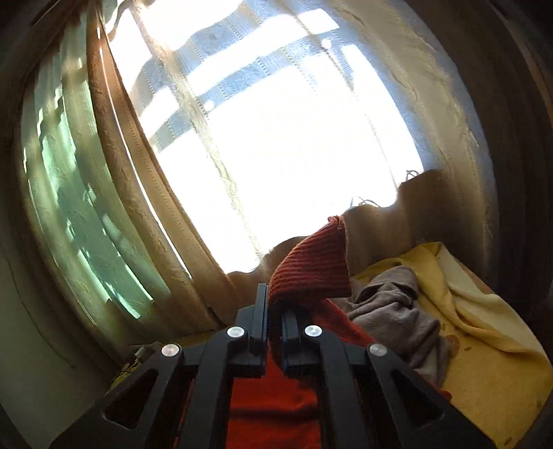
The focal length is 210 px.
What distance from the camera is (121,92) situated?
0.338 metres

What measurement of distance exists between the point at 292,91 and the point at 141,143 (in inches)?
14.00

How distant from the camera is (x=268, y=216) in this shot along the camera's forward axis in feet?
1.522

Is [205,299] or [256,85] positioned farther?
[205,299]

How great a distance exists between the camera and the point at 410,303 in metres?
0.258

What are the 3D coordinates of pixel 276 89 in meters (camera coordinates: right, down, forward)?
(0.009, -0.294, 0.353)

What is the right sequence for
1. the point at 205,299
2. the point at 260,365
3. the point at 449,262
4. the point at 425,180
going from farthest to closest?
1. the point at 205,299
2. the point at 425,180
3. the point at 449,262
4. the point at 260,365

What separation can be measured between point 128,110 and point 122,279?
546mm

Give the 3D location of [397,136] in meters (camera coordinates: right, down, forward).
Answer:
(0.271, -0.216, 0.365)

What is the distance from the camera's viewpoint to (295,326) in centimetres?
8.0

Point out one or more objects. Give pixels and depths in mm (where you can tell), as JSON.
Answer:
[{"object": "yellow sheet", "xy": [491, 363]}, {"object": "crumpled grey garment", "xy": [391, 311], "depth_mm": 246}, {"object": "ribbed cuff", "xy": [311, 266]}]

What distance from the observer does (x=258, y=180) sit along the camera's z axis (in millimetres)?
434

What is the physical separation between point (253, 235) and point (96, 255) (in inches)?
22.69

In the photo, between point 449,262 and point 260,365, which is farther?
point 449,262

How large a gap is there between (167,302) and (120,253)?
20.7 cm

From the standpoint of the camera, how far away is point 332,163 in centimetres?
40.8

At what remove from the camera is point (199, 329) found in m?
0.619

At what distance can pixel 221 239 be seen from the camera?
48.9cm
